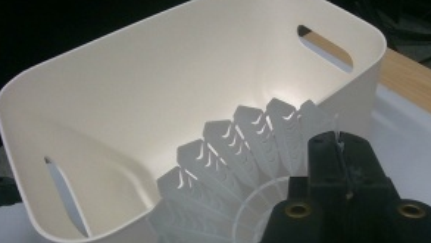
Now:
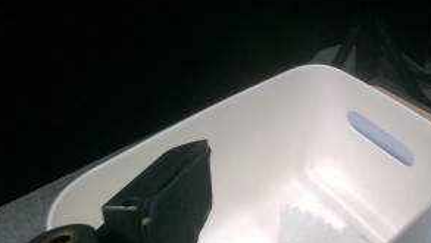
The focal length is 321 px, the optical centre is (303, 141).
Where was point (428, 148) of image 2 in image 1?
[365, 48]
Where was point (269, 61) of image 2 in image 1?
hidden
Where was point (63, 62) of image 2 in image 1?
[18, 9]
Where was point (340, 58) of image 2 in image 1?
hidden
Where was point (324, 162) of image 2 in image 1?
[280, 84]
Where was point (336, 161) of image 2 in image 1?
[290, 81]
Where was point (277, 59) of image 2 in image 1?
hidden
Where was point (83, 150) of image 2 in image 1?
hidden
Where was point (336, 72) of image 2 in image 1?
out of view
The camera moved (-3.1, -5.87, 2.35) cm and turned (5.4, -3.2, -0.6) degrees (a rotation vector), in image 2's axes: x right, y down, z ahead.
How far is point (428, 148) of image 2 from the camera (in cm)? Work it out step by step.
In image 1: (365, 48)
Lens distortion: small
Without the rotation = (365, 48) rotated by (-5.4, 3.2, 0.6) degrees = (383, 80)
Shift in y = 80 - 148 = -68 px
Pixels from centre = 80 - 141 = -61 px
Depth = (focal length * move down - pixels from centre * move ahead) / shift = (321 * (-5.87) - (-61) * 2.35) / (-68) = (-1884.27 - (-143.35)) / (-68) = -1740.92 / (-68) = 25.6 cm
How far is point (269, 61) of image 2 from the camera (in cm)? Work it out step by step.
In image 1: hidden, so can't triangulate
Depth ≈ 142.3 cm
